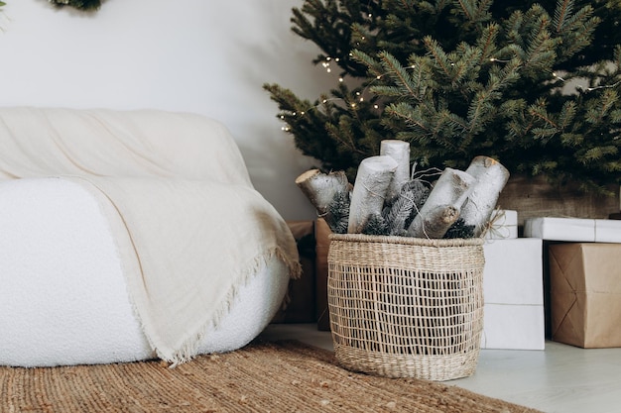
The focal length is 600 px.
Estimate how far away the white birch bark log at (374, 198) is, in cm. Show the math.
Endpoints: (382, 155), (354, 233)
Real size ≈ 17.0 cm
Size in the image = √((382 - 354)² + (233 - 155)²) = 83 px
Depth = focal length × real size / size in the image = 600 × 17.0 / 83 = 122.9 cm
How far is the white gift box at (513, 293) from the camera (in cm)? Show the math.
Endpoints: (514, 238), (514, 349)
Real size ≈ 28.3 cm
Size in the image = 349 - 238 = 111 px
Depth = focal length × real size / size in the image = 600 × 28.3 / 111 = 153.0 cm
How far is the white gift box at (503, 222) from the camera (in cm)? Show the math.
Endpoints: (486, 234), (517, 234)
Real size ≈ 8.2 cm
Size in the image = 517 - 486 = 31 px
Depth = focal length × real size / size in the image = 600 × 8.2 / 31 = 158.7 cm
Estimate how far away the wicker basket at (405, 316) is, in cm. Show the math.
Endpoints: (328, 306), (483, 306)
Real size ≈ 31.0 cm
Size in the image = 483 - 328 = 155 px
Depth = focal length × real size / size in the image = 600 × 31.0 / 155 = 120.0 cm
